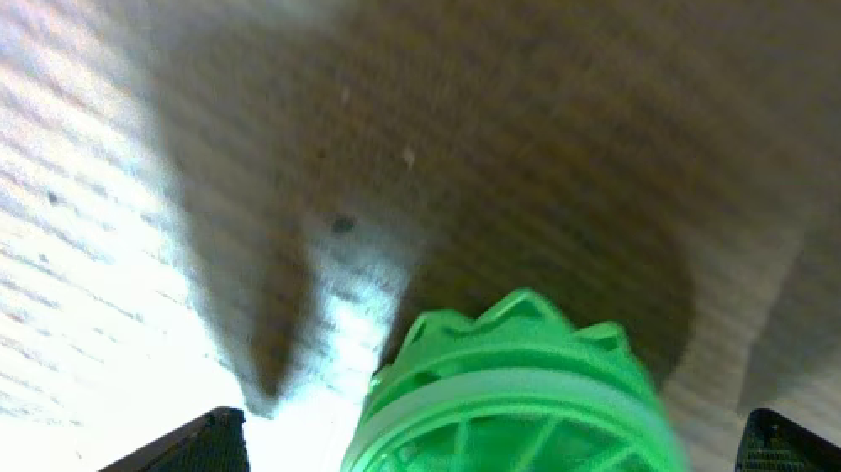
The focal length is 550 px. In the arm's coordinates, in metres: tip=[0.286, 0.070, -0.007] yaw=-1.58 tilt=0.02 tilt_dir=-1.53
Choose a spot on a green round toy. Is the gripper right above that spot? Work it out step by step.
Green round toy: pixel (512, 452)
Where the gripper would land: (480, 406)
Offset right in the image: about 0.004 m
Offset up in the image: about 0.017 m (measured parallel to the ground, though from here the point appears below the landing spot)
Image right, in the arm's axes = (cos(yaw), sin(yaw)) = (cos(-1.58), sin(-1.58)) = (-0.009, -1.000)
Image up, in the arm's axes = (-sin(yaw), cos(yaw)) = (1.000, -0.009)
Move = offset right * image right + offset up * image up = 0.004 * (-0.009, -1.000) + 0.017 * (1.000, -0.009) = (0.017, -0.004) m
Target = tip + move = (0.286, 0.070) + (0.017, -0.004) = (0.303, 0.066) m
Length of the move = sqrt(0.017^2 + (-0.004)^2) = 0.017 m
Lined up (within 0.02 m)? 0.017 < 0.02, so yes
